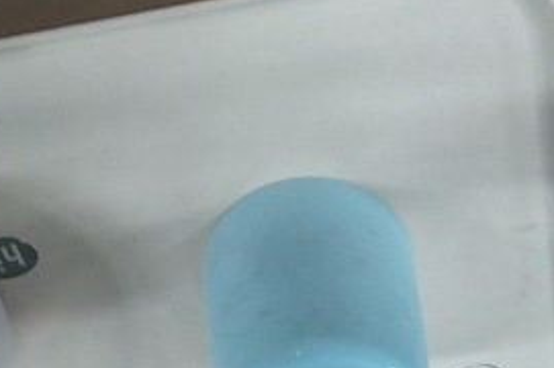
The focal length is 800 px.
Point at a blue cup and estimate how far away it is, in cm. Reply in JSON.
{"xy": [315, 346], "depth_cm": 20.1}
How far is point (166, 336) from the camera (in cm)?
28.7
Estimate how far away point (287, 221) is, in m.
0.248
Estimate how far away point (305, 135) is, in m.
0.265
